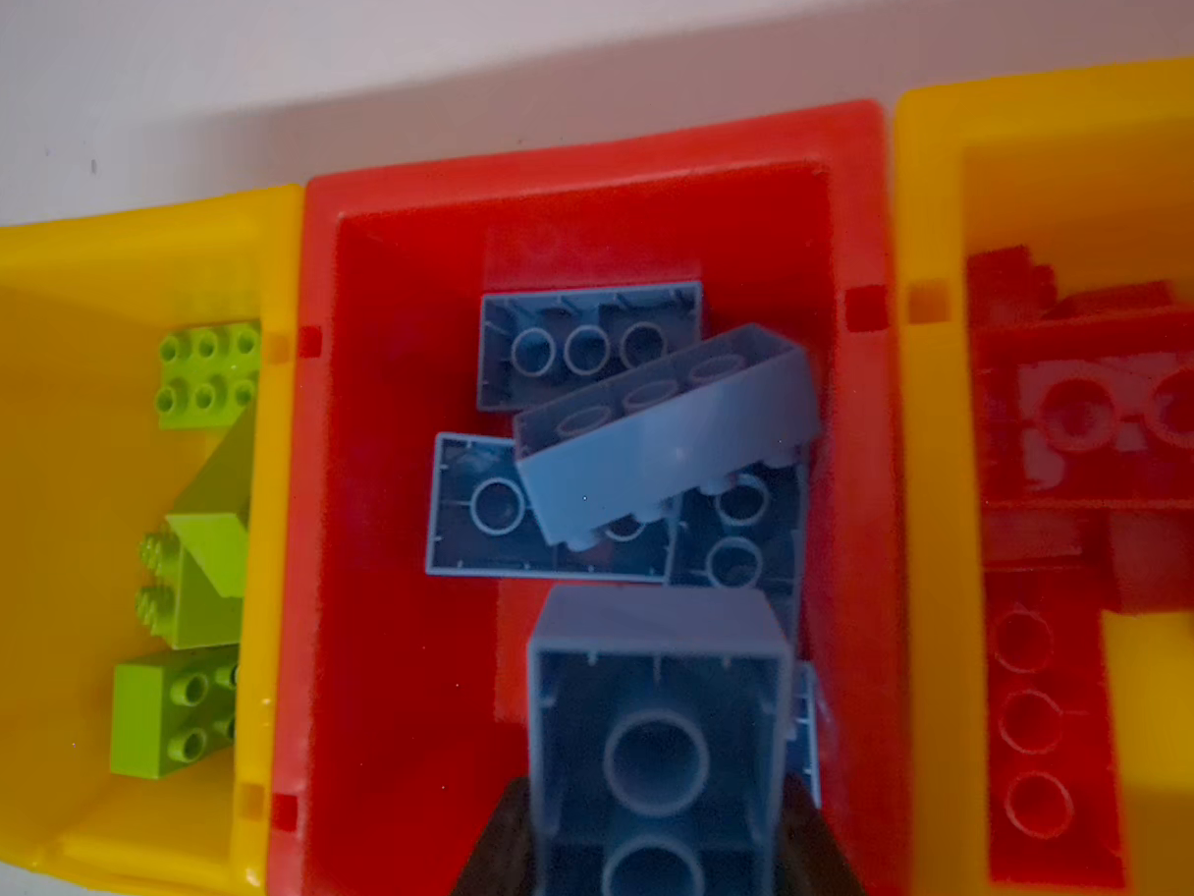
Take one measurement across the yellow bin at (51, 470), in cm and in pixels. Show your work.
Physical size ≈ 18.1 cm
Edge pixels: (79, 884), (98, 218)
Size in pixels = √((98 - 79)² + (884 - 218)²) = 666 px
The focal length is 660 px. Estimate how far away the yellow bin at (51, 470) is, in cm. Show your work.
Distance from the camera = focal length · physical size / size in pixels = 660 · 18.1 / 666 = 17.9 cm
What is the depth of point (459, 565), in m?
0.160
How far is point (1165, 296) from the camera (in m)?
0.135
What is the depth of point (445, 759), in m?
0.176
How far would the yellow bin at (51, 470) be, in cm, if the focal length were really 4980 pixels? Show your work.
Distance from the camera = focal length · physical size / size in pixels = 4980 · 18.1 / 666 = 135.3 cm
